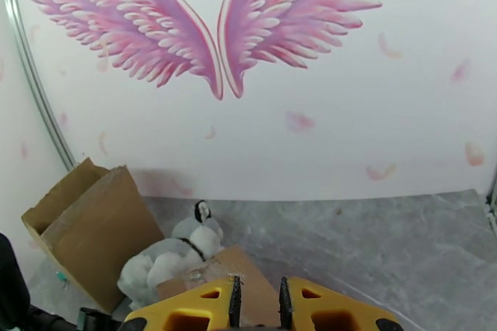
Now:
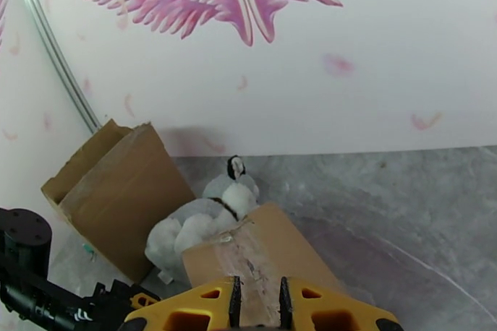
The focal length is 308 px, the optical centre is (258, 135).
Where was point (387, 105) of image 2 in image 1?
[344, 158]
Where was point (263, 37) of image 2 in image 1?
[233, 93]
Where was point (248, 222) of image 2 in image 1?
[215, 261]
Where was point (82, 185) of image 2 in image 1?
[63, 219]
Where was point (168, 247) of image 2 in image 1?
[141, 280]
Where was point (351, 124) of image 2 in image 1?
[309, 175]
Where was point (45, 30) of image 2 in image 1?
[28, 60]
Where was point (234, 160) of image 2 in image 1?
[200, 204]
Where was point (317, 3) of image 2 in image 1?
[284, 65]
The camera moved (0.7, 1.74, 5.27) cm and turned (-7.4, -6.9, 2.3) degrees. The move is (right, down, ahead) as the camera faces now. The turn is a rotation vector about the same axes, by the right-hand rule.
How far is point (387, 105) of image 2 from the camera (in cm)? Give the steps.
In image 1: (344, 158)
Lens distortion: too large to triangulate
Estimated depth ≈ 53.9 cm
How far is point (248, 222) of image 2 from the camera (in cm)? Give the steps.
In image 1: (215, 261)
Lens distortion: too large to triangulate
Estimated depth ≈ 35.2 cm
